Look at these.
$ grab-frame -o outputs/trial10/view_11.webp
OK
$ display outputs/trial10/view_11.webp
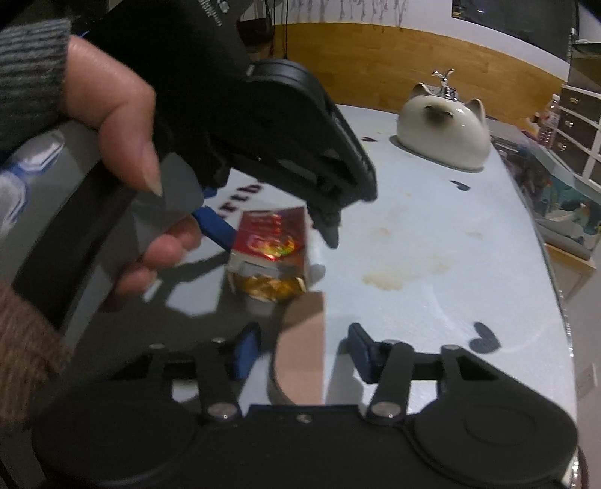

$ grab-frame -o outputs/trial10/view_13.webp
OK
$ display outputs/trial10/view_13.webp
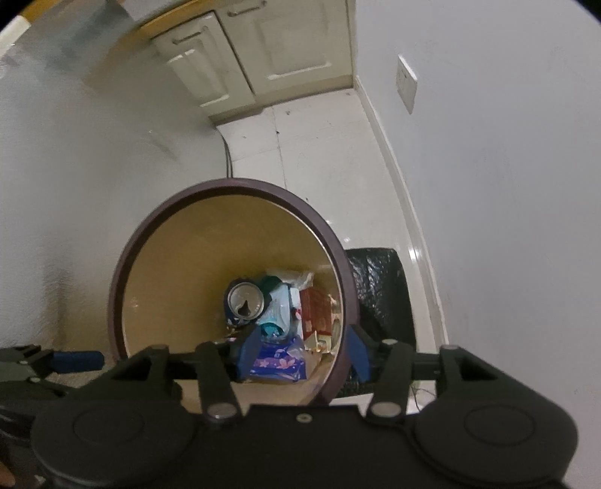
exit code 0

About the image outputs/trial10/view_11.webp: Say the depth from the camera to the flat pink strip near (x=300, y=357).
0.128 m

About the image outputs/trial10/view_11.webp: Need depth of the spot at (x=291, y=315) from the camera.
0.150 m

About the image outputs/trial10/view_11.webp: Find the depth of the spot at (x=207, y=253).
0.226 m

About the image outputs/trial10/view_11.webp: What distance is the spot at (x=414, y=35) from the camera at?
0.884 m

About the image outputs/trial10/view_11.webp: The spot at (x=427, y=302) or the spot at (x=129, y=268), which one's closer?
the spot at (x=129, y=268)

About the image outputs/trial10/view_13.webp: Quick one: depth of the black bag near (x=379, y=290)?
0.461 m

